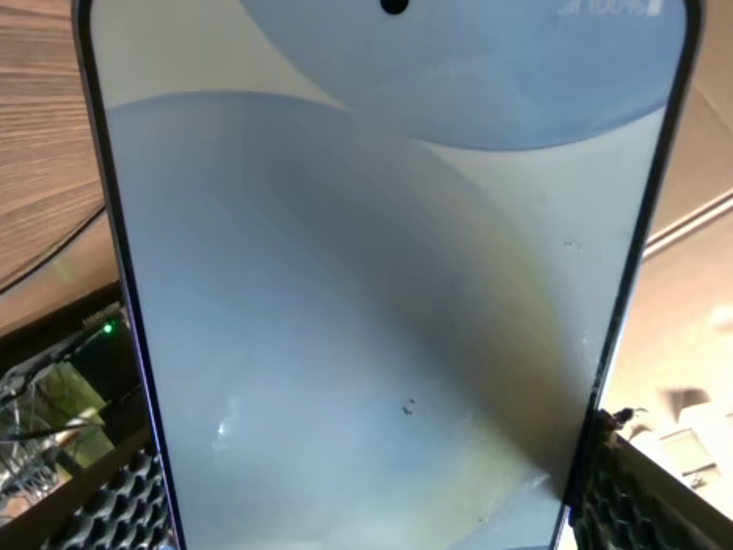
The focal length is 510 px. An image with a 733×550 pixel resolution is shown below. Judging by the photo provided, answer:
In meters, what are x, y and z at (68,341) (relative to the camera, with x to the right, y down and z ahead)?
(-0.269, 0.060, 0.450)

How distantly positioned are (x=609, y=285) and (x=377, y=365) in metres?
0.037

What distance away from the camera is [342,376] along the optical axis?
82mm

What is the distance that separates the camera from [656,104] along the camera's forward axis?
6.7cm

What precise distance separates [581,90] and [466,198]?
0.064 ft

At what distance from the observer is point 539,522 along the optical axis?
3.83 inches

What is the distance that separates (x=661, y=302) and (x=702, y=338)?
0.089m

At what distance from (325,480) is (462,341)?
0.036m

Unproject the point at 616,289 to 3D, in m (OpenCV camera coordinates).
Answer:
(0.037, 0.002, 0.077)

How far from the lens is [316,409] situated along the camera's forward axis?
85 millimetres

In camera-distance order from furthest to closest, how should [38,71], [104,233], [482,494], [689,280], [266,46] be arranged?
[689,280]
[104,233]
[38,71]
[482,494]
[266,46]

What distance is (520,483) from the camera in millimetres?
93

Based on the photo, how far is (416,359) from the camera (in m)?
0.081

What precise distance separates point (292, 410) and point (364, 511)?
2.7cm

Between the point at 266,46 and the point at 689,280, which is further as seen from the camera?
the point at 689,280

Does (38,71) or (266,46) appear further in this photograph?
(38,71)

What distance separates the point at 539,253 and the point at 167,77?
56mm

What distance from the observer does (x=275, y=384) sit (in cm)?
8.2

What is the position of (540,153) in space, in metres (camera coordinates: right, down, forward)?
(0.023, -0.016, 0.069)

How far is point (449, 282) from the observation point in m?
0.076

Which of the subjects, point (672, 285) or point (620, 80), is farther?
point (672, 285)

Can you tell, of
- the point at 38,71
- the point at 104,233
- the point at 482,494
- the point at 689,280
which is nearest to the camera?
the point at 482,494

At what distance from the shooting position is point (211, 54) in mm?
62
